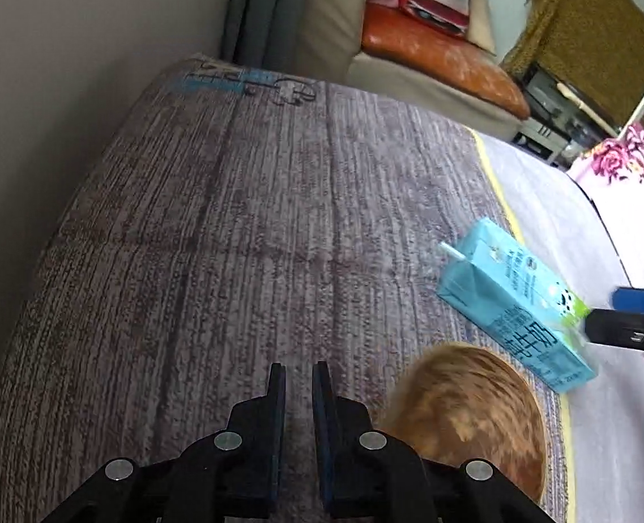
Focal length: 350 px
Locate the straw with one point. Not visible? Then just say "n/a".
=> [451, 253]
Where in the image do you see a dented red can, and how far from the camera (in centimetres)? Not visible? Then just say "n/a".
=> n/a
